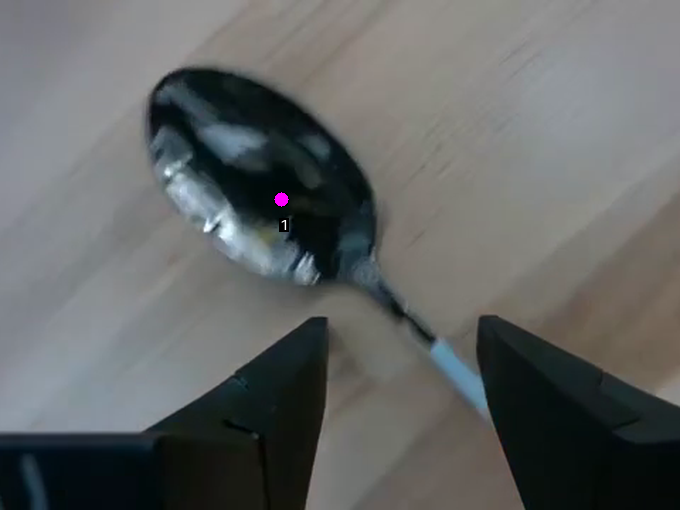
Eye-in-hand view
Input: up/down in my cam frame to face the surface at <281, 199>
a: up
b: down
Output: a: up
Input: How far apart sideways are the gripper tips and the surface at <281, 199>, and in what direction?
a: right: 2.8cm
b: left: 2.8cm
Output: b: left: 2.8cm
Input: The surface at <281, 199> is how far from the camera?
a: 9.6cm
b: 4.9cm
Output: a: 9.6cm
